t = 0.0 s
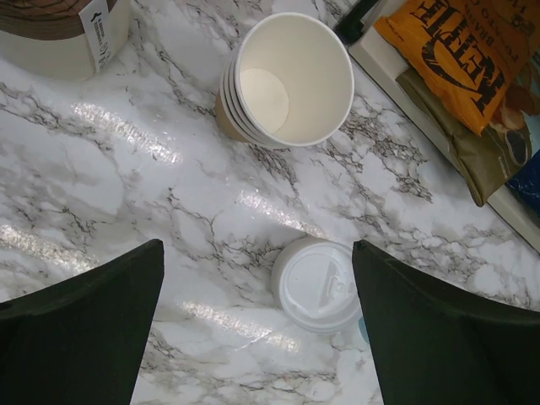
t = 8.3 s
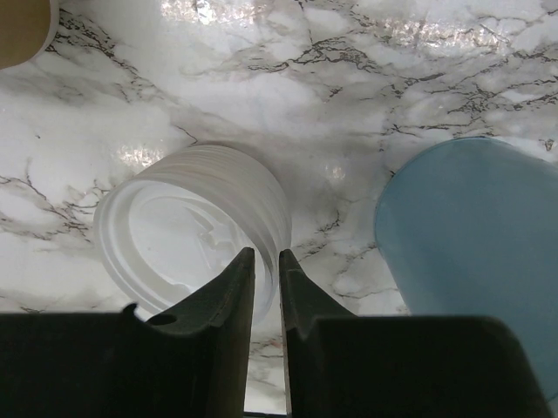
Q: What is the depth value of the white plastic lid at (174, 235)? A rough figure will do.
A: 165 mm
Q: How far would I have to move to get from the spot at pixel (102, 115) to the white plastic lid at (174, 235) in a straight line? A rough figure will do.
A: 88 mm
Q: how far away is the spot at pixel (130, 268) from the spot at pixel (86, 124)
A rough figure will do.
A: 90 mm
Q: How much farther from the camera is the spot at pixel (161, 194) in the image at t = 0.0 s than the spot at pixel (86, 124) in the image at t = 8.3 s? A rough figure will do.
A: 127 mm
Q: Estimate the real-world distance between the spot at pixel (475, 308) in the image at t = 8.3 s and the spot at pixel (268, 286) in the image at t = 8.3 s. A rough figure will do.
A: 82 mm
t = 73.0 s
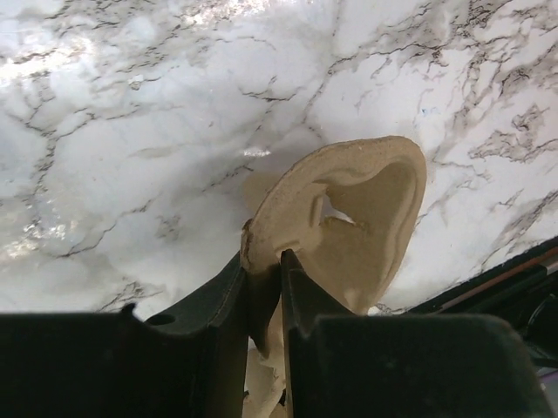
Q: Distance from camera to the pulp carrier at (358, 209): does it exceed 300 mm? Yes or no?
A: no
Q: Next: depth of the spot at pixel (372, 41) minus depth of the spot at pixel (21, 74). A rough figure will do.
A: 47 mm
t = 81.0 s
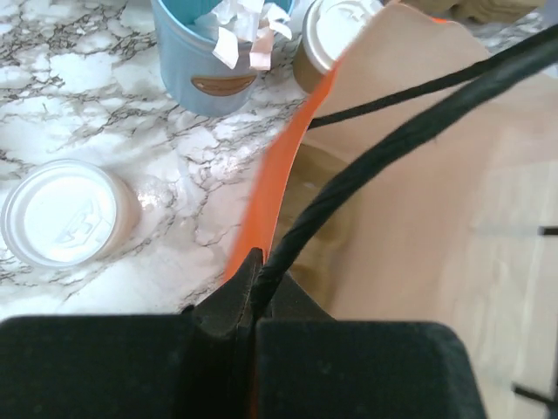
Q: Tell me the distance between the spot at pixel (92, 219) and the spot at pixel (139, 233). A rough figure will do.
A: 64 mm
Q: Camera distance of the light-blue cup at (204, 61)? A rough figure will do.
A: 258 mm
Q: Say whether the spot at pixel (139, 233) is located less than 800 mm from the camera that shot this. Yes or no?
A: yes
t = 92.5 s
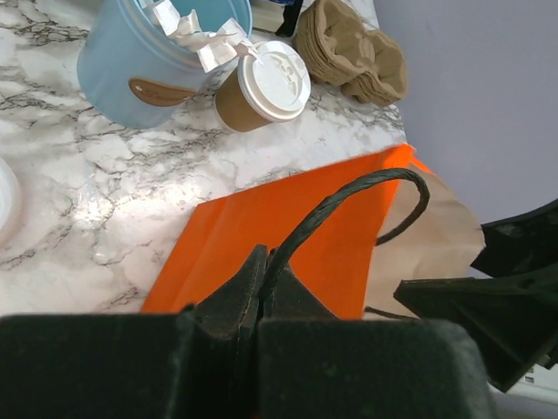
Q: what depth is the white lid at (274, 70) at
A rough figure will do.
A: 384 mm
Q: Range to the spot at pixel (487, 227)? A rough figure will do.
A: 277 mm
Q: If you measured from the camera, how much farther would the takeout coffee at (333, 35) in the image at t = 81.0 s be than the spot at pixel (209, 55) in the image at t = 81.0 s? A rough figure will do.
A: 70 mm
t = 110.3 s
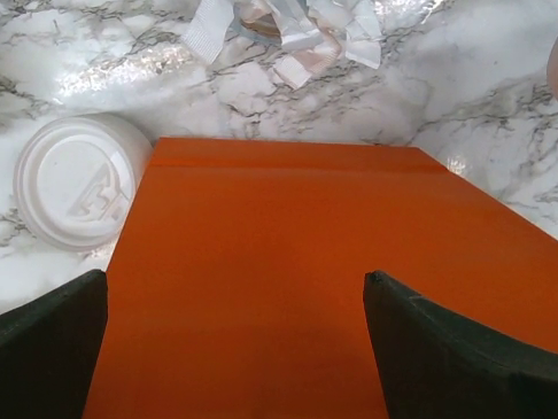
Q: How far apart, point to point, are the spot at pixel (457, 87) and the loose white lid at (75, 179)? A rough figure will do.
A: 310 mm
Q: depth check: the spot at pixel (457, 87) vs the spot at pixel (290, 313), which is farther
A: the spot at pixel (457, 87)
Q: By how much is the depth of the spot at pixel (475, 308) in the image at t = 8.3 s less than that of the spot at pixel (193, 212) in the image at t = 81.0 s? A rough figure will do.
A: 256 mm
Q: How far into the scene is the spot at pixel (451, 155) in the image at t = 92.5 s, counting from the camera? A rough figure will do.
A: 702 mm
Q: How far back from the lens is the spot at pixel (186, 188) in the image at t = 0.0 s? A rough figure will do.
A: 330 mm
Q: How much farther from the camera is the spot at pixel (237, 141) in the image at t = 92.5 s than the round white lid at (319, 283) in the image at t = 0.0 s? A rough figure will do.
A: 128 mm
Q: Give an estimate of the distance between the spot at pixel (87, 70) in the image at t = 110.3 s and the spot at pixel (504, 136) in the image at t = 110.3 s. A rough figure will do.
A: 347 mm
